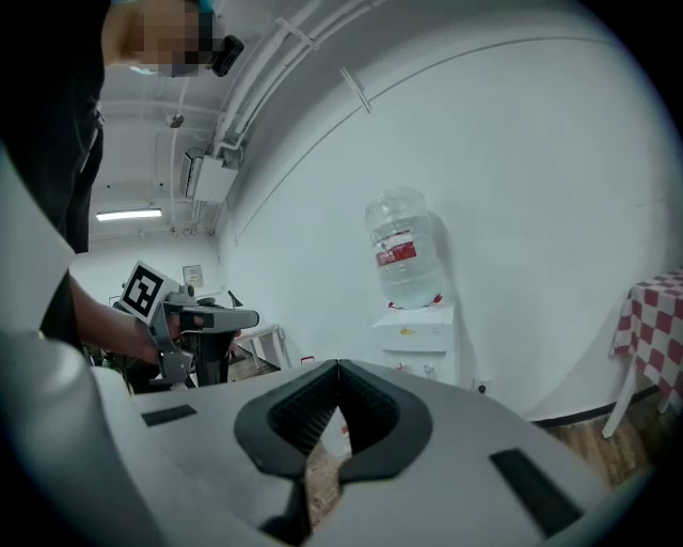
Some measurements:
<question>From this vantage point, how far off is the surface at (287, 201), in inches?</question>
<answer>49.2 inches</answer>
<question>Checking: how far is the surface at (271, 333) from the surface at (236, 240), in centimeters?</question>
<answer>151.5 centimeters</answer>
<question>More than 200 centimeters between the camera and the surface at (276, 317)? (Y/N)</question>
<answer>N</answer>
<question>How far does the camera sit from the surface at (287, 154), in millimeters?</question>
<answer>1191 millimeters</answer>
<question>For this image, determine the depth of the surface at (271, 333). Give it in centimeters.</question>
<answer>150.7 centimeters</answer>
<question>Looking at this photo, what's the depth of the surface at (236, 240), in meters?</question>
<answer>2.102 meters</answer>
